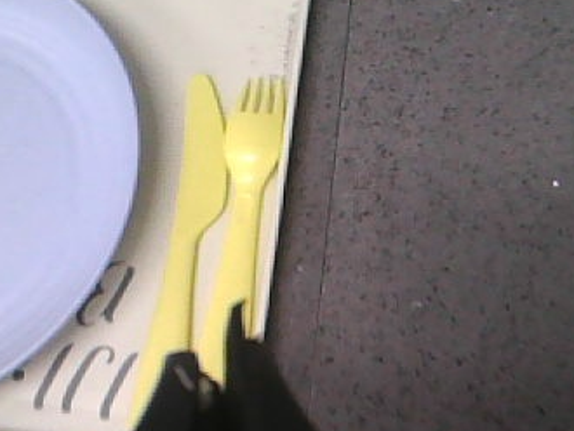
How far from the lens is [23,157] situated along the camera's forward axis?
1.282 ft

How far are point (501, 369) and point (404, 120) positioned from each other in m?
0.113

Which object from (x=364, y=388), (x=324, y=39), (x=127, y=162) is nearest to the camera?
(x=364, y=388)

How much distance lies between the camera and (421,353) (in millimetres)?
349

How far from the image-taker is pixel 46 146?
0.391 metres

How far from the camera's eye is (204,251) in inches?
14.39

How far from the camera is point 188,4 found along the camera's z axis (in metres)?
0.411

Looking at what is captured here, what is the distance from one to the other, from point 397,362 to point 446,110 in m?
0.114

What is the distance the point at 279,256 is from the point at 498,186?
0.316ft

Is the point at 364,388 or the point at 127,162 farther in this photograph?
the point at 127,162

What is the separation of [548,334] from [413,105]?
11.2cm

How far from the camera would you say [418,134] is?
1.254ft

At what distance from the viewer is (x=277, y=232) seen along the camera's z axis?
359 millimetres

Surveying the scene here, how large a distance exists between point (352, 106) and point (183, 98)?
7.7cm

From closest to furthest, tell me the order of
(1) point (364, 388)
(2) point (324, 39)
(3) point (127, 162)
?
1. (1) point (364, 388)
2. (3) point (127, 162)
3. (2) point (324, 39)

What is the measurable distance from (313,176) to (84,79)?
11.9cm

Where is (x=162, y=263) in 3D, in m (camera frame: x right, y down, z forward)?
(-0.053, 0.021, 0.366)

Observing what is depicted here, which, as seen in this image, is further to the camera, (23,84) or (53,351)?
(23,84)

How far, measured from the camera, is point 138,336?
356 millimetres

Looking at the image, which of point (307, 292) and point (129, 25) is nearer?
point (307, 292)

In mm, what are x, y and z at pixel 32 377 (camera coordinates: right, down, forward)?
(-106, 68, 353)

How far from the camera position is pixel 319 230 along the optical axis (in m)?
0.371

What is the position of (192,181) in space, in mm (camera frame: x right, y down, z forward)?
(-42, -15, 376)
